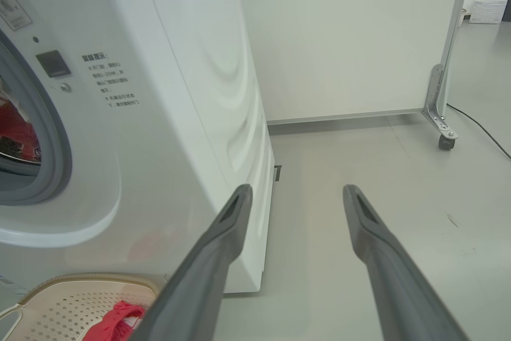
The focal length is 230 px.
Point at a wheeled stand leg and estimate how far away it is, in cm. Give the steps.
Location: (449, 135)
Opposite edges: (430, 77), (445, 149)
Span in the image = √((445 − 430)² + (149 − 77)²) = 74 px
Physical span ≈ 24.4 cm
Depth = focal length × physical span / span in the image = 230 × 24.4 / 74 = 75.8 cm
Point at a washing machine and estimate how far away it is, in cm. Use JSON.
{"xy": [121, 75], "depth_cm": 18.4}
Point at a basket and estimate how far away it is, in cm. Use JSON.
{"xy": [66, 304], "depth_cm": 39.9}
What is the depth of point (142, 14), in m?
0.18
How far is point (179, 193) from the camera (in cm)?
27.0
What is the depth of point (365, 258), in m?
0.09
